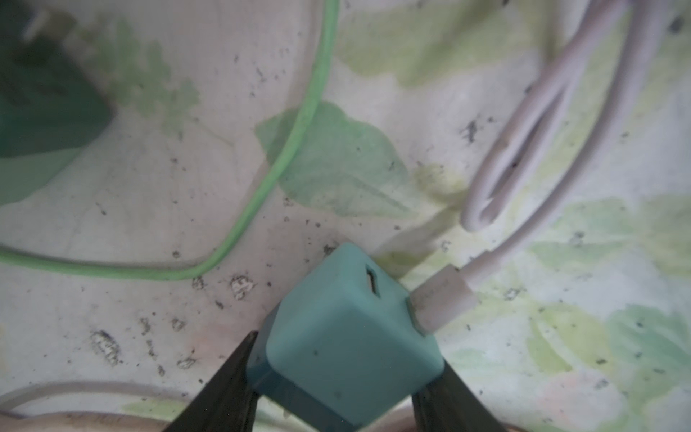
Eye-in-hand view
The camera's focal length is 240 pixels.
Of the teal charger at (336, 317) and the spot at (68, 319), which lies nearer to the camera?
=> The teal charger at (336, 317)
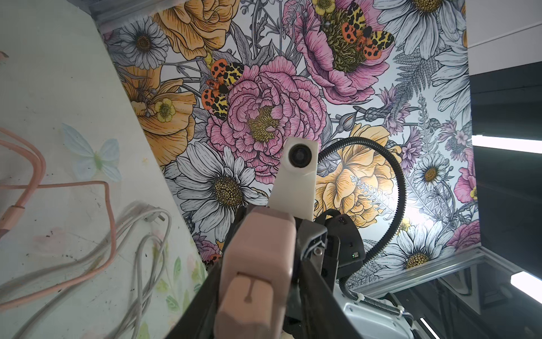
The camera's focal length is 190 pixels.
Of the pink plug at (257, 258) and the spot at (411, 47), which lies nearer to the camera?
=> The pink plug at (257, 258)
